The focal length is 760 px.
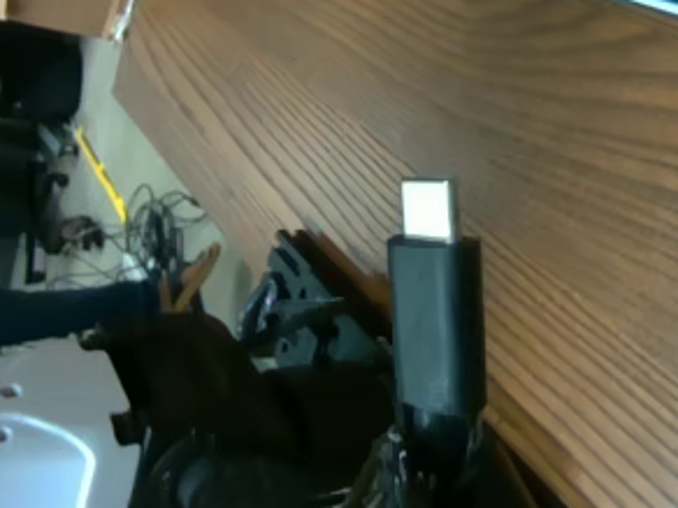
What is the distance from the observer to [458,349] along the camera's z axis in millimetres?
86

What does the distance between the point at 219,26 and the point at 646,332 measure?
452 mm

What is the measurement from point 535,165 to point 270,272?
0.682 ft

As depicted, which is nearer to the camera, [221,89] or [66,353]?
[66,353]

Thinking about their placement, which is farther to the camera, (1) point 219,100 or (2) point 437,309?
(1) point 219,100

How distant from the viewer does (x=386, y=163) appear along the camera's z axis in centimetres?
44.4

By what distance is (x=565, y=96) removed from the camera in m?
0.334

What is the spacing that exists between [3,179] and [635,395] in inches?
175.06

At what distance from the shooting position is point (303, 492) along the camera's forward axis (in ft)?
1.114

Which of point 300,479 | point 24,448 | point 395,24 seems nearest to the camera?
point 24,448

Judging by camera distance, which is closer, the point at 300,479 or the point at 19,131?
the point at 300,479

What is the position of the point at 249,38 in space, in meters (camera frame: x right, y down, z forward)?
(-0.066, -0.166, 0.584)

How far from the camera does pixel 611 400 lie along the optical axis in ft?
1.032

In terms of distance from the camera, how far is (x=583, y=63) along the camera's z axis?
32.5cm

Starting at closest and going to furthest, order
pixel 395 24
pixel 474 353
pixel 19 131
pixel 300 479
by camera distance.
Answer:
pixel 474 353 < pixel 300 479 < pixel 395 24 < pixel 19 131

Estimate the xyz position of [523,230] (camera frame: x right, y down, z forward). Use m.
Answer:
(0.090, -0.011, 0.356)

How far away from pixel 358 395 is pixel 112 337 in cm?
11.6

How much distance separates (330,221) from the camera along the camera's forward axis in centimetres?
48.9

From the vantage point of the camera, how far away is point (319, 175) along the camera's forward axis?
0.503 m

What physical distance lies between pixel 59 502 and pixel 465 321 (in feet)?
0.802

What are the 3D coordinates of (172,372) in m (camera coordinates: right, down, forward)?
(-0.063, 0.046, 0.313)

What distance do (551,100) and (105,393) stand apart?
0.225 metres

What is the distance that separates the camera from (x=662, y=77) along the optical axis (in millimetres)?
292
